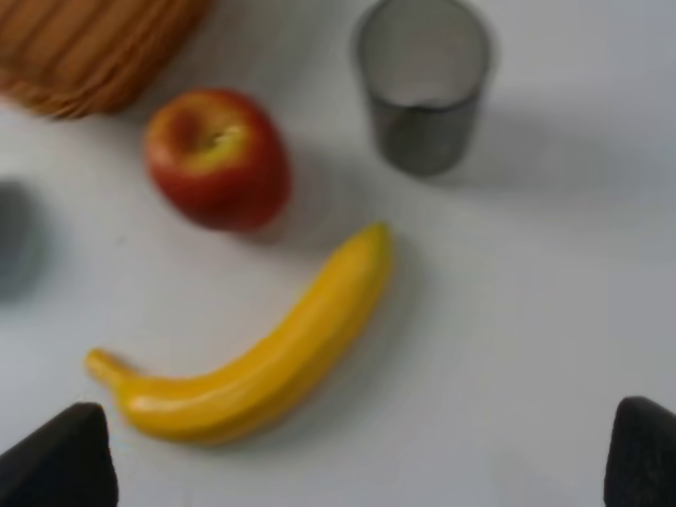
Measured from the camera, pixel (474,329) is 0.370 meters away.
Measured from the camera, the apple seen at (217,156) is 0.333 meters away.
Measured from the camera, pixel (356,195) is 0.397 meters away.
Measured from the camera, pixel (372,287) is 0.348 meters away.
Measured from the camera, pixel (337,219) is 0.393 meters away.
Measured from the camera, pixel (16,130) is 0.425 meters away.
